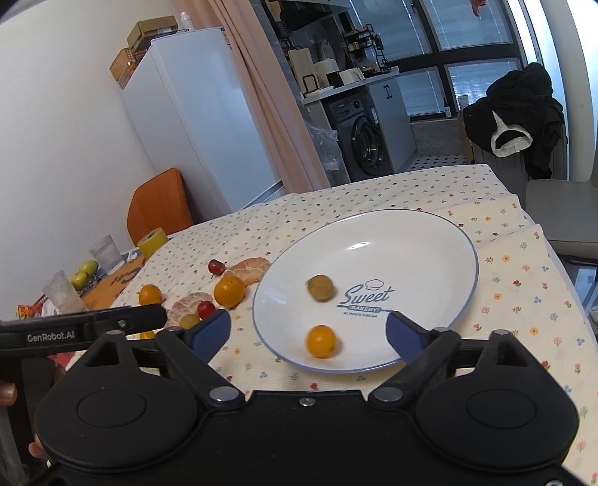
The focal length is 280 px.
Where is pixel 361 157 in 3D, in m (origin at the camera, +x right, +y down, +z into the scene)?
(0.359, -0.599, 1.773)

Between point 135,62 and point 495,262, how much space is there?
1.508m

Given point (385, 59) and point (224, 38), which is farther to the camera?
point (385, 59)

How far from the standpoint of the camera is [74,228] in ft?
3.333

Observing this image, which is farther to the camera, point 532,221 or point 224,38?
point 224,38

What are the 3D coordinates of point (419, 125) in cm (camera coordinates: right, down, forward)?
(108.6, -117.4, 235.7)

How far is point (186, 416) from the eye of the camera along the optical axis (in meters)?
0.046

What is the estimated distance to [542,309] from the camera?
6.33 inches

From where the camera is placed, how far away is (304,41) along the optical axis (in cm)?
208.6

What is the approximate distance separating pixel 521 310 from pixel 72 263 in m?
1.566

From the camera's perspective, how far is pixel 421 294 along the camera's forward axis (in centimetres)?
22.9

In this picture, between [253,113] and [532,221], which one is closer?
[532,221]

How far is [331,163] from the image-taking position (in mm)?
1549

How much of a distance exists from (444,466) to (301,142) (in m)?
1.372

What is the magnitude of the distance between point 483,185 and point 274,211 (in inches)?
15.11

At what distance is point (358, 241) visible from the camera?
31.1cm

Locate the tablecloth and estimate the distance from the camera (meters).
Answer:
(531,284), 0.185 meters

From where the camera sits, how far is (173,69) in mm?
850
